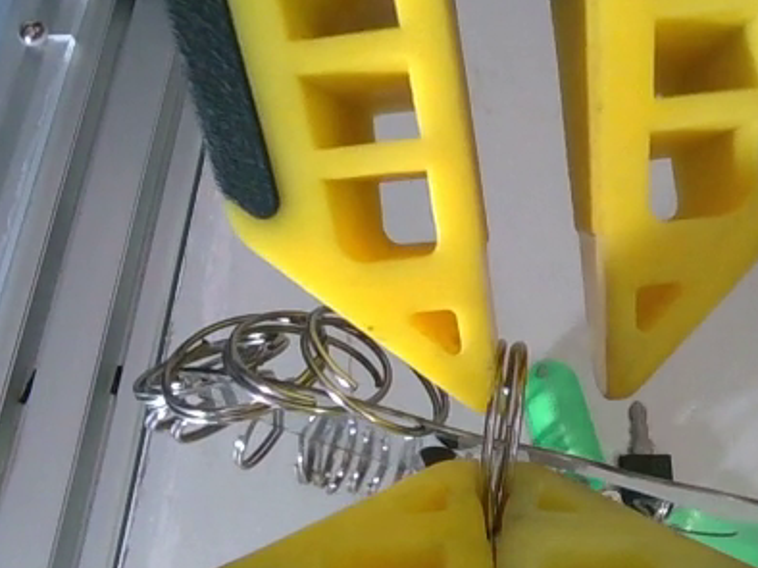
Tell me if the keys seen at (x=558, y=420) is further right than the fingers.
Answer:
yes
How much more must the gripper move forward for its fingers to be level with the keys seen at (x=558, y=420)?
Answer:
0.128 m
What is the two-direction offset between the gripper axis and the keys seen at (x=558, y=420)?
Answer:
right: 0.023 m, down: 0.097 m
